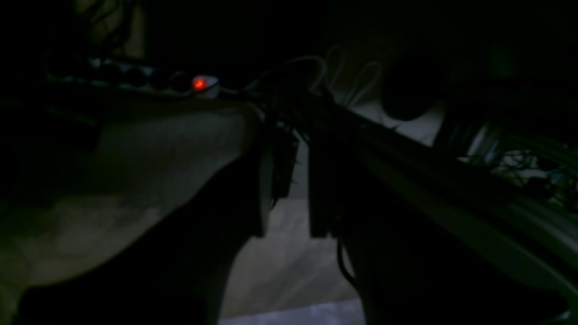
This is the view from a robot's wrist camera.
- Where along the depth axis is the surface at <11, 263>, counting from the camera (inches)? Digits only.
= 7.7
